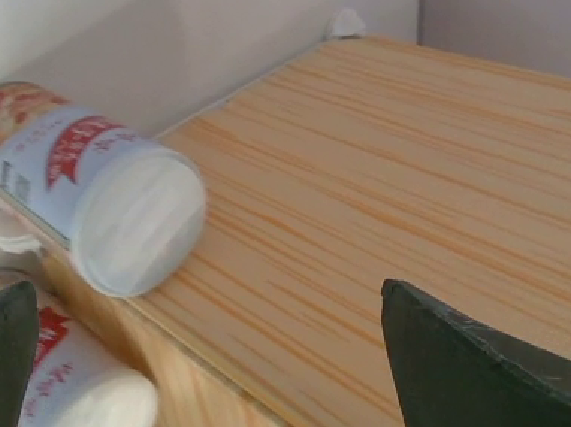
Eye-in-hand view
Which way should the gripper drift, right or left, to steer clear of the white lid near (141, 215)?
right
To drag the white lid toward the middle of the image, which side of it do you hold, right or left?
right
